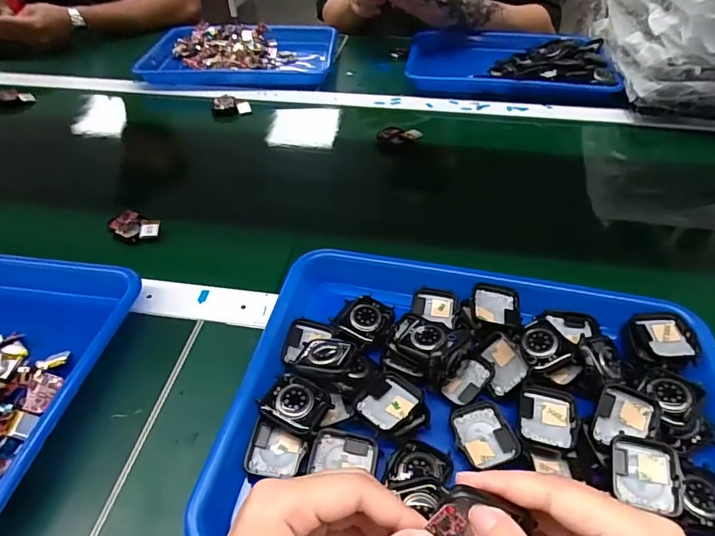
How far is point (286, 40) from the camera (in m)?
0.798
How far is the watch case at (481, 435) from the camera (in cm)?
30.3
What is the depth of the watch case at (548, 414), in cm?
30.3
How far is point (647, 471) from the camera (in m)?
0.268
